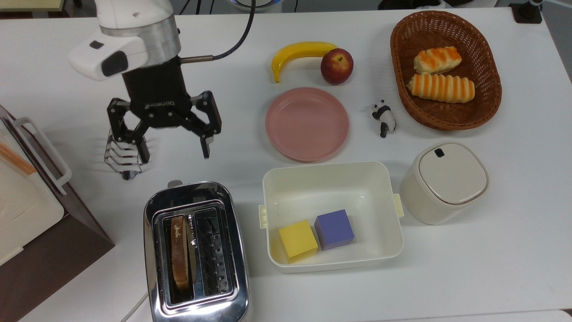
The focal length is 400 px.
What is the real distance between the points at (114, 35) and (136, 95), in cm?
8.3
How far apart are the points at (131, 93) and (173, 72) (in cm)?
6.1
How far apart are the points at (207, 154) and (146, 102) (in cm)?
13.1
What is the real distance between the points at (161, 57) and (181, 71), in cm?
5.0
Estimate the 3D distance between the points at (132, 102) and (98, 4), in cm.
13.5
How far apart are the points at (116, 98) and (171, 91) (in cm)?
9.7
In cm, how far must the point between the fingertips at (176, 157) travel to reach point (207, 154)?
4.9
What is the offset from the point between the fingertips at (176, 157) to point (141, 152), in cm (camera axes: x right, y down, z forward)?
-4.5, -0.7, -2.3
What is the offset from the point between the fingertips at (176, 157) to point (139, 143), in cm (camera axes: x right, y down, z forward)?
-4.6, -1.9, -3.0
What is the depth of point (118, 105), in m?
0.547
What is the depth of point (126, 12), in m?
0.437
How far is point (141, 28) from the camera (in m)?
0.448
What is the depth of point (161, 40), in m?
0.468
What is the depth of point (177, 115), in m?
0.546
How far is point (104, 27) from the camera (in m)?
0.454
